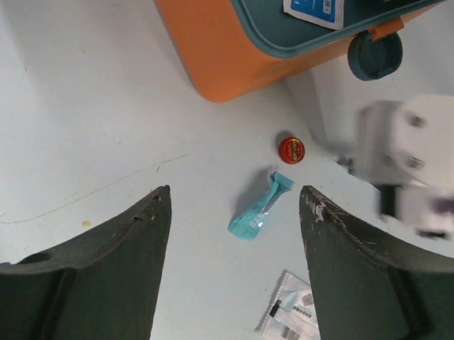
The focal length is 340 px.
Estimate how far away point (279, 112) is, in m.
0.34
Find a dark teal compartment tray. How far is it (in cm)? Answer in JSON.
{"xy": [285, 36], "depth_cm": 22.7}
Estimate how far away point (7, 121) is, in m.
0.25
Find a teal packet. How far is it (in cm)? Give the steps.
Location: (245, 225)
Edges: (238, 236), (283, 175)
Size in pixels = √((283 - 238)² + (236 - 175)²) = 76 px
Real size ≈ 7.0 cm
Depth = focal length × real size / size in pixels = 340 × 7.0 / 76 = 31.3 cm
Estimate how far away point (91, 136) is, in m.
0.27
